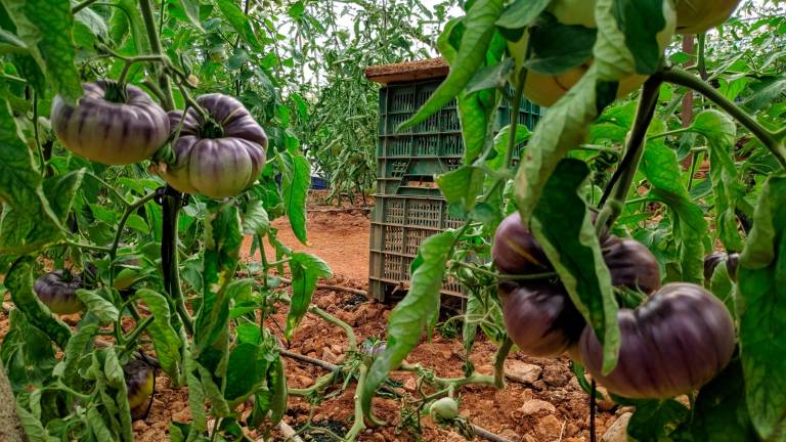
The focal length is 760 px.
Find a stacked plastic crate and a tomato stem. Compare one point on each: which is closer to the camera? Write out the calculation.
Stacked plastic crate: at (415, 171), depth ≈ 227.3 cm
Tomato stem: at (630, 158), depth ≈ 50.4 cm
Depths: 50.4 < 227.3
Closer to the camera: tomato stem
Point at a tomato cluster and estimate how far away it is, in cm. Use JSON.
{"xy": [646, 329], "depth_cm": 48.4}
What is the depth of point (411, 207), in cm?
228.0
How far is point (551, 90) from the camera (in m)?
0.467
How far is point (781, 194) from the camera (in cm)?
44.1
